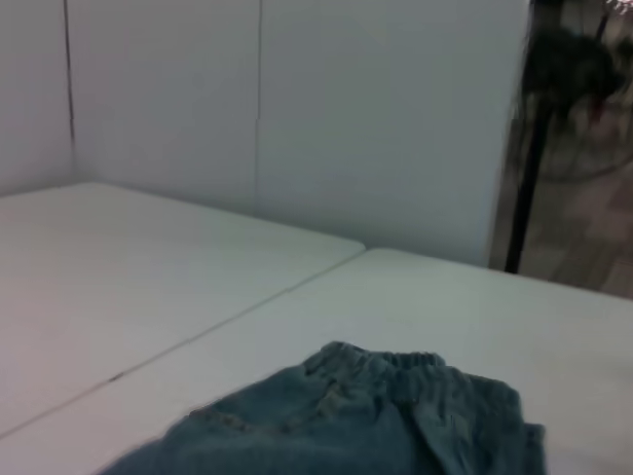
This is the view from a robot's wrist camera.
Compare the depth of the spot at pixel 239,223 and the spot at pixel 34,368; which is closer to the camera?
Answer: The spot at pixel 34,368.
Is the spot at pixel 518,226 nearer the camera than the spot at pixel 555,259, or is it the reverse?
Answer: The spot at pixel 518,226.
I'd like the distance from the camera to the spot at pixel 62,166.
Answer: About 46.9 inches.
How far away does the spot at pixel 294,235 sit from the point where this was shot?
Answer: About 36.3 inches.
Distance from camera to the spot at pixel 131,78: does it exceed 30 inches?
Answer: Yes.
